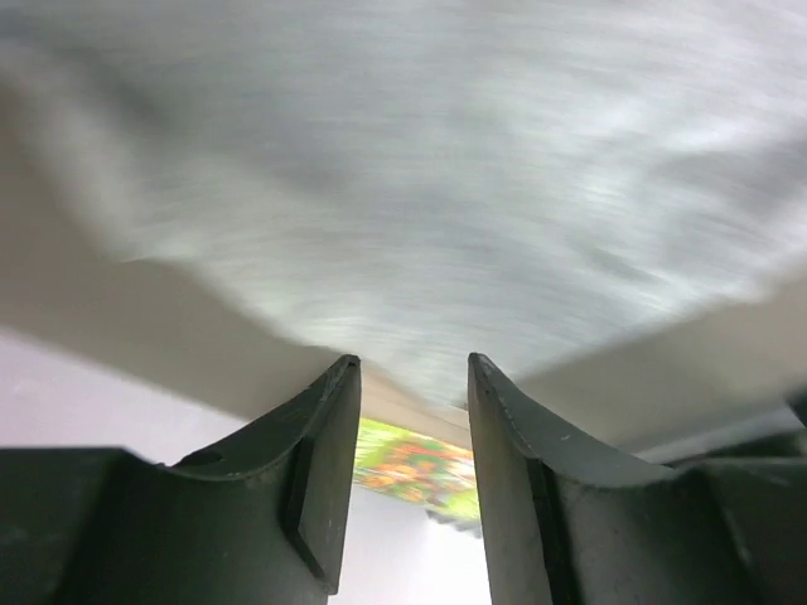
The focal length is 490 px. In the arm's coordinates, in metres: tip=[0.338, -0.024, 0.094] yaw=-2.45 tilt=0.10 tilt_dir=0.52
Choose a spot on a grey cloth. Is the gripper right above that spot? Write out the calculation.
Grey cloth: pixel (416, 183)
Spot straight below the gripper: (434, 202)
Gap right in the picture ≈ -0.007 m
Gap up in the picture ≈ 0.009 m
Picture right, in the arm's axes = (cos(yaw), sin(yaw)) = (cos(-2.45), sin(-2.45)) = (-0.770, -0.638)
Picture up, in the arm's axes = (-sin(yaw), cos(yaw)) = (0.638, -0.770)
Move = gap right · picture right + gap up · picture up = -0.007 · (-0.770, -0.638) + 0.009 · (0.638, -0.770) = (0.011, -0.002) m
Target = tip + move = (0.338, -0.024) + (0.011, -0.002) = (0.349, -0.026) m
Length of the move = √(0.011² + (-0.002)²) = 0.011 m
Lined up (within 0.02 m)? 0.011 < 0.02, so yes
